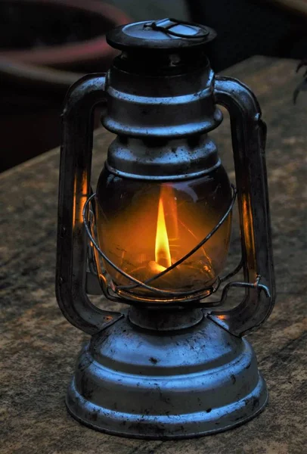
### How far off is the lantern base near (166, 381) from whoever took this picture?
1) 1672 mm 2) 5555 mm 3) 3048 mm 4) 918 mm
4

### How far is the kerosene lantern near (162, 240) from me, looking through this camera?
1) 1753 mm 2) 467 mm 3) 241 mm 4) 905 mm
4

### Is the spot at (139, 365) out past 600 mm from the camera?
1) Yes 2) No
1

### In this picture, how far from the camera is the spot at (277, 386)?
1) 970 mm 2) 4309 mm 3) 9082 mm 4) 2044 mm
1

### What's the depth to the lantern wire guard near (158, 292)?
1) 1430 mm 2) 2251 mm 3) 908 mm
3

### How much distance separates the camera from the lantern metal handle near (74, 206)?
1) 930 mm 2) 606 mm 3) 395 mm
1

